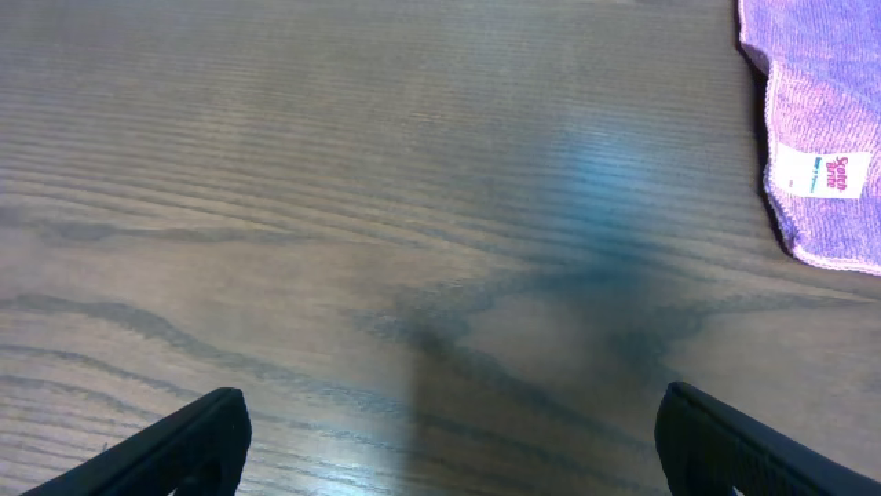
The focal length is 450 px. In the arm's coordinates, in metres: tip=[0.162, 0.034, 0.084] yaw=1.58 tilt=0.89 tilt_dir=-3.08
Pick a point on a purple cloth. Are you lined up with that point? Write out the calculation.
Purple cloth: at (808, 39)
Spot straight below the gripper: (456, 429)
Error right in the image ≈ 0.198 m
Error up in the image ≈ 0.200 m
Image right, in the arm's axes = (cos(yaw), sin(yaw)) = (cos(1.58), sin(1.58)) = (-0.009, 1.000)
Image up, in the arm's axes = (-sin(yaw), cos(yaw)) = (-1.000, -0.009)
Move = error right × image right + error up × image up = 0.198 × (-0.009, 1.000) + 0.200 × (-1.000, -0.009) = (-0.202, 0.196) m
Target = tip + move = (0.162, 0.034) + (-0.202, 0.196) = (-0.040, 0.230) m
Distance to move = √((-0.202)² + 0.196²) = 0.281 m
Lined up (within 0.02 m)? 0.281 ≥ 0.02, so no
